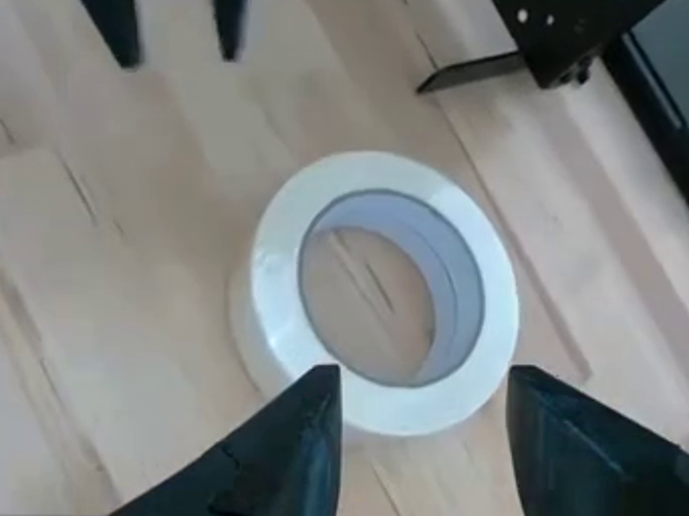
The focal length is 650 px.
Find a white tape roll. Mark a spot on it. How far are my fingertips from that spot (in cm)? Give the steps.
Where the fingertips would meet: pixel (430, 385), depth ~ 10.9 cm
White tape roll: pixel (365, 190), depth ~ 26.1 cm
Forward = object depth - fingertip depth = 26.1 - 10.9 = 15.2 cm
Right of the fingertips ~ -1.1 cm
Down from the fingertips ~ -5.2 cm
Distance = sqrt(forward**2 + right**2 + down**2) = sqrt(15.2**2 + (-1.1)**2 + (-5.2)**2) = 16.1 cm
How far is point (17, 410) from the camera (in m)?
0.217
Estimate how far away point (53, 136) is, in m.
0.252
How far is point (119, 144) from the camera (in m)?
0.262
